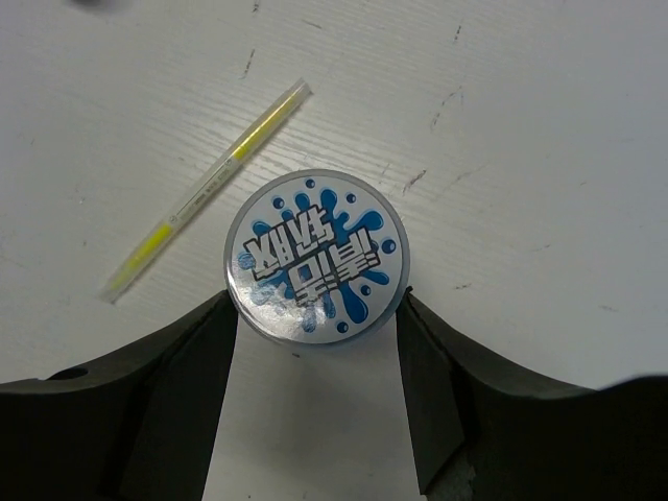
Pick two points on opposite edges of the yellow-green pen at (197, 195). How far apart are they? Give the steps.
Real span ≈ 15.5 cm
Edges: (102, 297), (305, 82)
Span in the image = √((305 - 102)² + (297 - 82)²) = 296 px
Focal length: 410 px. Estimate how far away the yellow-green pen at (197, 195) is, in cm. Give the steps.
Depth = focal length × real span / span in the image = 410 × 15.5 / 296 = 21.5 cm
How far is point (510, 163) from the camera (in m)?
0.21
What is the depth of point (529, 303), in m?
0.21
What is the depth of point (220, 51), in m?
0.21
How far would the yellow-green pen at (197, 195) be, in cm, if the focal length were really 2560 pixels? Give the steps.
Depth = focal length × real span / span in the image = 2560 × 15.5 / 296 = 134.1 cm
